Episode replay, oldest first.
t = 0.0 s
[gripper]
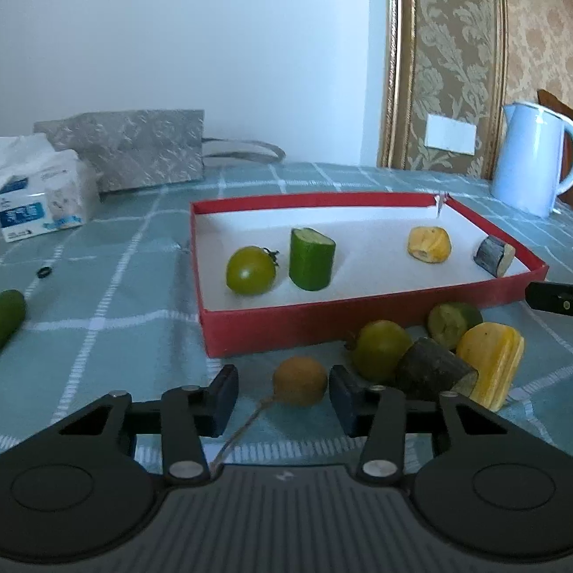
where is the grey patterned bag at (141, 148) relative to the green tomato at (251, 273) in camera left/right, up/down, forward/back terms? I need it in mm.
left by 198; up by 210; forward by 215
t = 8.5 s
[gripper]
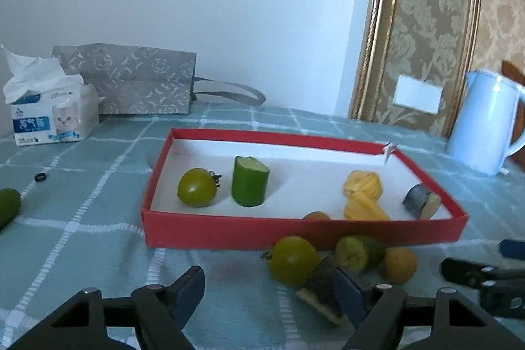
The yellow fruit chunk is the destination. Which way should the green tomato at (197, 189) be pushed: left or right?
right
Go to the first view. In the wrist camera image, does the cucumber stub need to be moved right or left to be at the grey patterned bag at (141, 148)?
left
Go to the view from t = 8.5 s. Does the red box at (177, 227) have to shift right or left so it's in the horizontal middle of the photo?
right
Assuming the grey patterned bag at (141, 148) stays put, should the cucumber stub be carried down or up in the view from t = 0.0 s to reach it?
up
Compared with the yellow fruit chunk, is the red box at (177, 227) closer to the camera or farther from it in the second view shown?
closer
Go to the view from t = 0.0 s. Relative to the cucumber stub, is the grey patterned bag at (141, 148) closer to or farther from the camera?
farther
